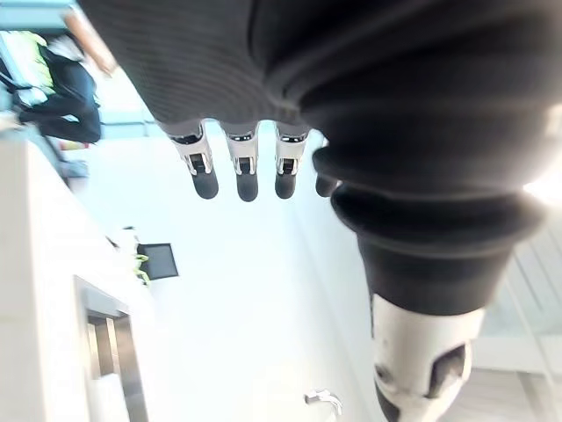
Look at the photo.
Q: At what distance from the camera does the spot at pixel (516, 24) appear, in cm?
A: approximately 4.3 centimeters
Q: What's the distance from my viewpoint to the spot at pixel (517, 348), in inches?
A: approximately 73.3 inches
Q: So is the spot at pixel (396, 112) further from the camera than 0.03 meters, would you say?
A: yes
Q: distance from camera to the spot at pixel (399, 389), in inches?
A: approximately 4.1 inches
